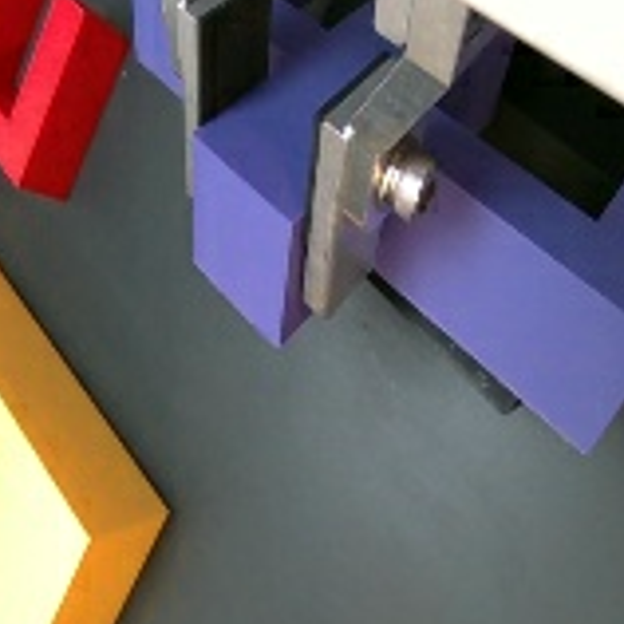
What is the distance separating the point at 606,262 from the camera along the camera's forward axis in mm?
143

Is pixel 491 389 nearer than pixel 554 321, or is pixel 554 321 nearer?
pixel 554 321

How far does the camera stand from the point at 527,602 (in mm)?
212

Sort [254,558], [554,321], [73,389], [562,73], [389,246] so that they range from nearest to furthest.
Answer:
[554,321] → [389,246] → [562,73] → [254,558] → [73,389]

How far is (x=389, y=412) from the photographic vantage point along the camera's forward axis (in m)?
0.23

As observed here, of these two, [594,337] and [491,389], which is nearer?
[594,337]

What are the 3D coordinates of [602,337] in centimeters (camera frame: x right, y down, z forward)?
(6.2, 0.4, 14.0)

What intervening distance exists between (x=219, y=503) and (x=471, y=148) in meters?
0.16

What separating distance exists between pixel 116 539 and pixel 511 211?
0.17 meters

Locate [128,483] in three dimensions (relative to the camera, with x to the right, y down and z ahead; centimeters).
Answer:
(-7.9, 5.5, 25.7)

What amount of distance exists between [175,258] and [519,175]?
161 millimetres

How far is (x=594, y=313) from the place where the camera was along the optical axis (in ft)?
0.46

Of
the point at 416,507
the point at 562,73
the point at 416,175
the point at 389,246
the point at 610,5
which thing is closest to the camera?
the point at 610,5

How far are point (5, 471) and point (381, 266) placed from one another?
167 mm

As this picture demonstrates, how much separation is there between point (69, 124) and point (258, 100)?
16.1cm

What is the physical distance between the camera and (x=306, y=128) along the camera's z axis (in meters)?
0.15

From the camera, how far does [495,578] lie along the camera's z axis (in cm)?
21.7

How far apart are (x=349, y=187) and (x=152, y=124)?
7.14 inches

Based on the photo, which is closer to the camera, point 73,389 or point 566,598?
point 566,598

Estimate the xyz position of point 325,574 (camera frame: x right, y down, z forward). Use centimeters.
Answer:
(0.5, 7.7, 24.0)

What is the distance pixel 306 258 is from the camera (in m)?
0.14

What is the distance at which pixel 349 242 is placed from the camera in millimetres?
142

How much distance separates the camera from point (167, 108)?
10.93 inches
